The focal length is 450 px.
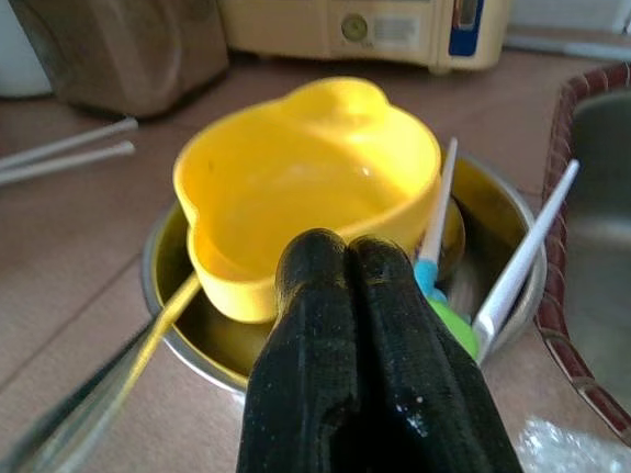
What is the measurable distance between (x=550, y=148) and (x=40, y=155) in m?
0.347

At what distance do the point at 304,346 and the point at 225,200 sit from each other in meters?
0.162

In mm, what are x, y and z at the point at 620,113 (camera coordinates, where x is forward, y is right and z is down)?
(349, 244, -98)

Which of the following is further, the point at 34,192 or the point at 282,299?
the point at 34,192

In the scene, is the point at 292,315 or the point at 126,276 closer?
the point at 292,315

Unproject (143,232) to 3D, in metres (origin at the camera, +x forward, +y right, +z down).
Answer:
(0.249, -0.096, -0.003)

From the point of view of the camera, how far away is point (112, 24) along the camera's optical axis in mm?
283

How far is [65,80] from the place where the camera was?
1.088 feet

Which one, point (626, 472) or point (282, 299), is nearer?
point (282, 299)

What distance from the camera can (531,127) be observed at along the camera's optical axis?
0.984 feet

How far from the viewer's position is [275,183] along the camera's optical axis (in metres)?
0.232

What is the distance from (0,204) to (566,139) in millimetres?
369

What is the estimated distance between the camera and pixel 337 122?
0.233m

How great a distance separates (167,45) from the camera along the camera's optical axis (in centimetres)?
31.2

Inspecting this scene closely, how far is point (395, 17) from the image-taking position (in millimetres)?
311

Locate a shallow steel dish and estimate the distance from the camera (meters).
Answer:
(222, 344), 0.179 meters

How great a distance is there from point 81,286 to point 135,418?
85 mm

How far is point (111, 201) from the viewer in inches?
10.70
